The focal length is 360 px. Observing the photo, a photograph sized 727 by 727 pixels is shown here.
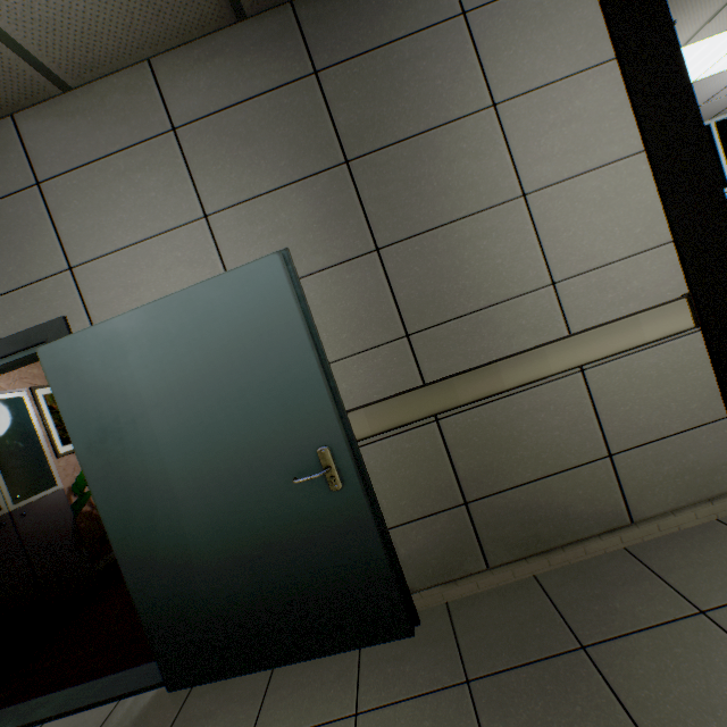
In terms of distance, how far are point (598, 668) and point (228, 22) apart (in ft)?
11.1

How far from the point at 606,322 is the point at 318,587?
2.02 meters

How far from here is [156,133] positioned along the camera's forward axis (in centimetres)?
196

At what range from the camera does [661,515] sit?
6.42ft

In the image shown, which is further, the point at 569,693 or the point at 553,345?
the point at 553,345

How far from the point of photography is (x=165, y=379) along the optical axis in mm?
1870

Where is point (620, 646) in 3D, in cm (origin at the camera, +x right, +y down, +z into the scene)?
(104, 114, 146)

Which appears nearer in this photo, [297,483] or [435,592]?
[297,483]

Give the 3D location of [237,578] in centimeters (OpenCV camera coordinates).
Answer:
(-66, 113, 191)

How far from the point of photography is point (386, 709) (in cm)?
154

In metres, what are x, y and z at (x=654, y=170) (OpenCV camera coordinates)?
(1.49, -0.98, 1.86)

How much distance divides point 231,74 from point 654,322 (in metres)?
2.57

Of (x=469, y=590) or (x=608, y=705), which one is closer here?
(x=608, y=705)

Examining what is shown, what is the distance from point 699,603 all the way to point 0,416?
5.09 m

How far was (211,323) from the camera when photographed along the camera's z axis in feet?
5.96

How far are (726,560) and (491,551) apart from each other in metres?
1.03

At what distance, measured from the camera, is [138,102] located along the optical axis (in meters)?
1.95

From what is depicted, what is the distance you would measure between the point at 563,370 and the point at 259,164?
6.40 ft

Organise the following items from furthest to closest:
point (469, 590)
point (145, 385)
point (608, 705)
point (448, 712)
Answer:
point (469, 590), point (145, 385), point (448, 712), point (608, 705)

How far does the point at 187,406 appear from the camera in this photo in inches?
73.5

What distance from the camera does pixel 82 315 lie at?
6.64ft

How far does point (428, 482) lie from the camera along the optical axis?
200 centimetres

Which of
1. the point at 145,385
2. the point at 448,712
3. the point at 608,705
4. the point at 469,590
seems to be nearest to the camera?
the point at 608,705
